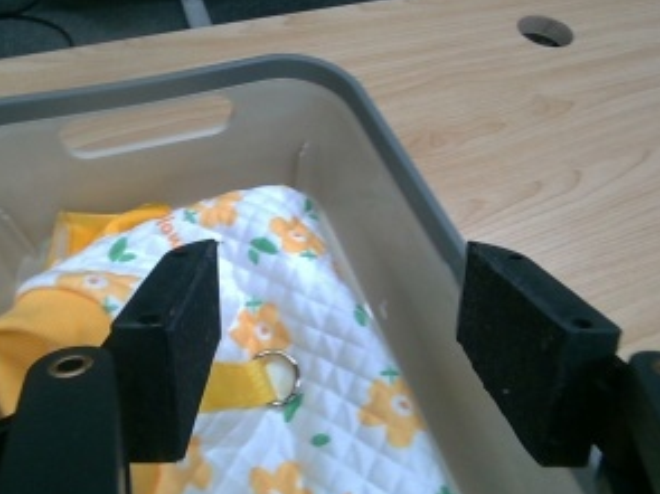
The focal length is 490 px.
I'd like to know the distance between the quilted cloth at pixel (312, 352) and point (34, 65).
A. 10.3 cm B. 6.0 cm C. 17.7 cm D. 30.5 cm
D.
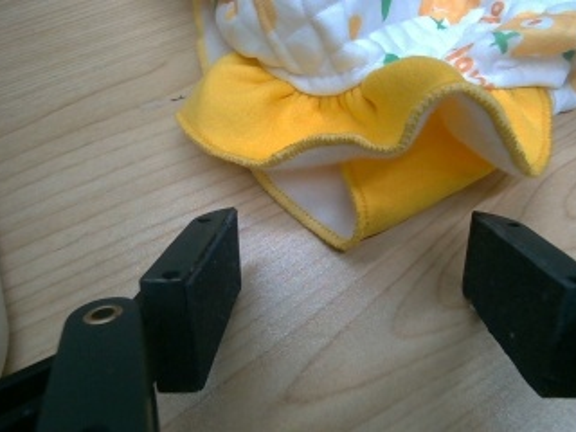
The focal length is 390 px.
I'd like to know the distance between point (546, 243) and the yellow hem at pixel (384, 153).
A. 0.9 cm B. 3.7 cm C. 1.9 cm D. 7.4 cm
B.
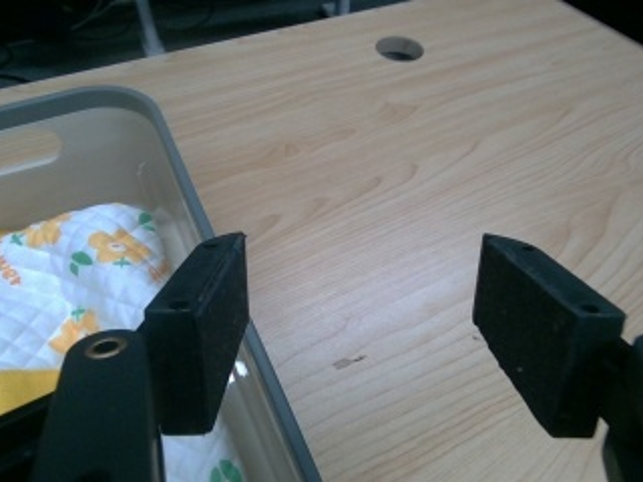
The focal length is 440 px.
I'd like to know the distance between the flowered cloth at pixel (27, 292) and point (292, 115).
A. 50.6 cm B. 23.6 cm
B.
